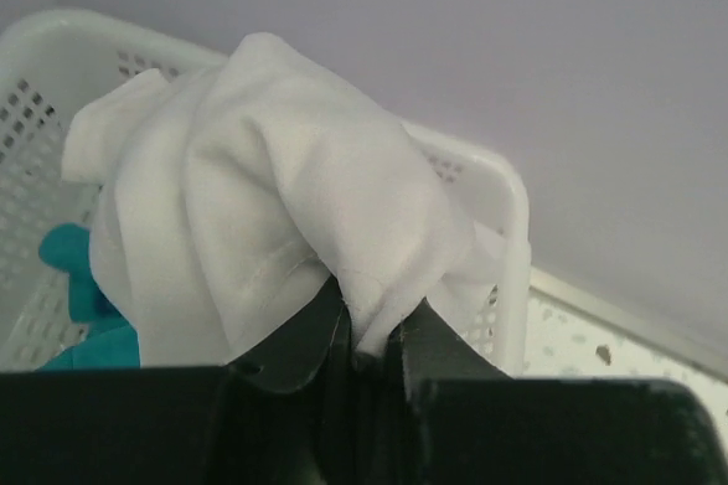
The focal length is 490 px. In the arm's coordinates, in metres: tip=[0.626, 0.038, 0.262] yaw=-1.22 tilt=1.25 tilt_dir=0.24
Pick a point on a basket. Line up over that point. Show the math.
Basket: at (65, 57)
Going straight down, the gripper lands at: (378, 271)
Error right in the picture ≈ -0.159 m
Error up in the picture ≈ 0.157 m
Picture right, in the arm's axes = (cos(yaw), sin(yaw)) = (cos(-1.22), sin(-1.22)) = (0.344, -0.939)
Picture up, in the arm's axes = (-sin(yaw), cos(yaw)) = (0.939, 0.344)
Move = error right · picture right + error up · picture up = -0.159 · (0.344, -0.939) + 0.157 · (0.939, 0.344) = (0.093, 0.203) m
Target = tip + move = (0.626, 0.038) + (0.093, 0.203) = (0.719, 0.241) m
Distance to move = √(0.093² + 0.203²) = 0.223 m
Lined up before the move (within 0.02 m)? 0.223 ≥ 0.02, so no
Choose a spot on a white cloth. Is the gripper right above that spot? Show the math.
White cloth: at (254, 175)
Going straight down, the gripper lands at: (378, 271)
Error right in the picture ≈ -0.039 m
Error up in the picture ≈ 0.024 m
Picture right, in the arm's axes = (cos(yaw), sin(yaw)) = (cos(-1.22), sin(-1.22)) = (0.344, -0.939)
Picture up, in the arm's axes = (-sin(yaw), cos(yaw)) = (0.939, 0.344)
Move = error right · picture right + error up · picture up = -0.039 · (0.344, -0.939) + 0.024 · (0.939, 0.344) = (0.009, 0.045) m
Target = tip + move = (0.626, 0.038) + (0.009, 0.045) = (0.635, 0.083) m
Distance to move = √(0.009² + 0.045²) = 0.046 m
Lined up (within 0.02 m)? 0.046 ≥ 0.02, so no
